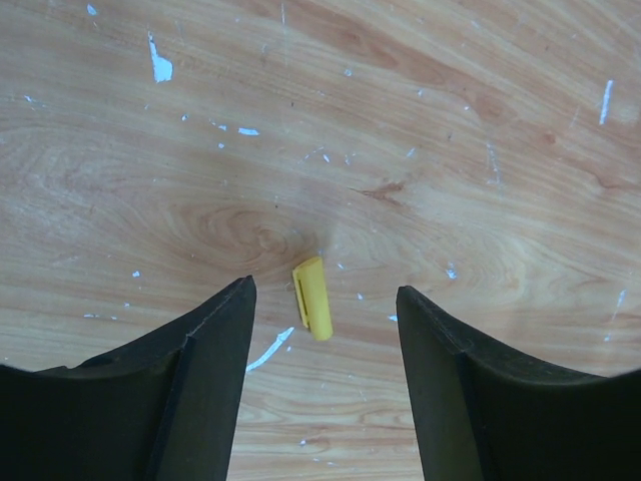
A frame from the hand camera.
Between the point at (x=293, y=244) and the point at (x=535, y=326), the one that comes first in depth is the point at (x=293, y=244).
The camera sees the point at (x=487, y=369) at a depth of 7.2 centimetres.
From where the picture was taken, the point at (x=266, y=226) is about 18.3 centimetres away.
